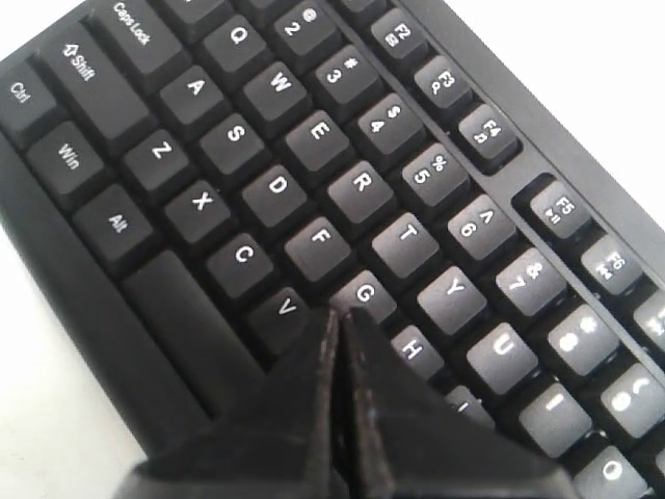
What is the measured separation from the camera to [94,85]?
0.15 meters

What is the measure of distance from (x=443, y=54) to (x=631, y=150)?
0.233ft

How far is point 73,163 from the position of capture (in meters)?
0.15

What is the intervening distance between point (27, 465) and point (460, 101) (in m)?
0.16

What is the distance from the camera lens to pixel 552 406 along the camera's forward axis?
130 mm

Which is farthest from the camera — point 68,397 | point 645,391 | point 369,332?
point 68,397

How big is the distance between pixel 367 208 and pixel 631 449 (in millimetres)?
90

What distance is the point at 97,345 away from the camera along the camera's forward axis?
0.14 meters

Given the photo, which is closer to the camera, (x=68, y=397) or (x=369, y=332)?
(x=369, y=332)

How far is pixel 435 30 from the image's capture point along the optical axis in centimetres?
15.2

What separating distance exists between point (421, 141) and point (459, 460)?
0.337 ft

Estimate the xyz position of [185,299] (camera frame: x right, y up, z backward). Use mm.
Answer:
(-39, -19, -138)

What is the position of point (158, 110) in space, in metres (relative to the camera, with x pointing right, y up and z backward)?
(-0.050, 0.034, -0.149)

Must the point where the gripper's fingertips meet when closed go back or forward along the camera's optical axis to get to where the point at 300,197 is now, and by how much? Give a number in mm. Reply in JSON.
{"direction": "forward", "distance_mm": 21}

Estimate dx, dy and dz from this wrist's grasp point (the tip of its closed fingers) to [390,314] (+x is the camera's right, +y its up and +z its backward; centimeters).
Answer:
(1.4, 1.1, -1.5)

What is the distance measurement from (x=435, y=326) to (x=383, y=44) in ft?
0.27

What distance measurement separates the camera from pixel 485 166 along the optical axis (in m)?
0.14

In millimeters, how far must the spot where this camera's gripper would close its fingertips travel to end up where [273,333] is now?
24

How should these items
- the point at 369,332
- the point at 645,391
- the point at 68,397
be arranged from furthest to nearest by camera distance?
1. the point at 68,397
2. the point at 645,391
3. the point at 369,332

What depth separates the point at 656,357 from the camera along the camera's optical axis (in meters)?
0.13

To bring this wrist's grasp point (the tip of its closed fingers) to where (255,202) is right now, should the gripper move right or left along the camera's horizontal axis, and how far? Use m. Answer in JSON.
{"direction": "left", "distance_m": 0.023}

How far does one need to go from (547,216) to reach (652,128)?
63 millimetres

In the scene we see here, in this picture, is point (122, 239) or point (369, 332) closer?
point (369, 332)

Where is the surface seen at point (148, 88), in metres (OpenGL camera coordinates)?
(-0.053, 0.041, -0.150)

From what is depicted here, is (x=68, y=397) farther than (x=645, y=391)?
Yes

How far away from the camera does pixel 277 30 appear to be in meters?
0.15

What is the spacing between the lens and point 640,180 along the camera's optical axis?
0.541ft
